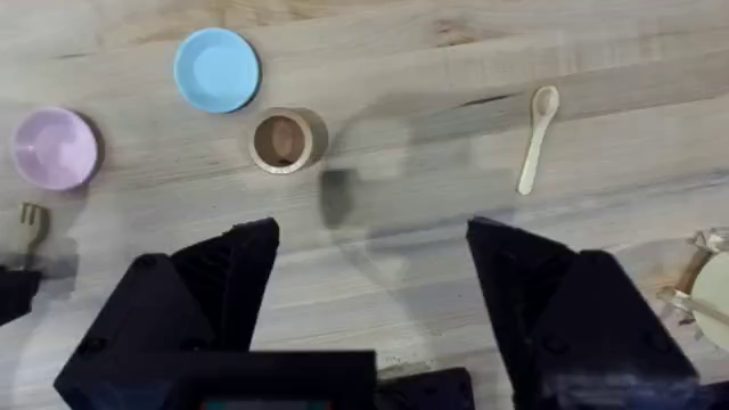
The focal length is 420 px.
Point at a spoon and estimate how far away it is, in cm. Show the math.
Pixel: (538, 123)
Opposite edges: (530, 192), (548, 86)
Apparent size = √((548 - 530)² + (192 - 86)²) = 108 px
Physical size ≈ 10.7 cm
Distance = focal length · physical size / apparent size = 420 · 10.7 / 108 = 41.6 cm
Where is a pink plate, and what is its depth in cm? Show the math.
Pixel: (52, 148)
Opposite edges: (11, 149), (101, 149)
Apparent size = 101 - 11 = 90 px
Physical size ≈ 8.3 cm
Distance = focal length · physical size / apparent size = 420 · 8.3 / 90 = 38.7 cm
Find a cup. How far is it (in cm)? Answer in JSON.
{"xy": [281, 140], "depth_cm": 38.6}
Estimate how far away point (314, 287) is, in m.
0.435
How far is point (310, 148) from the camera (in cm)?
36.2
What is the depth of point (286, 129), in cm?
37.7
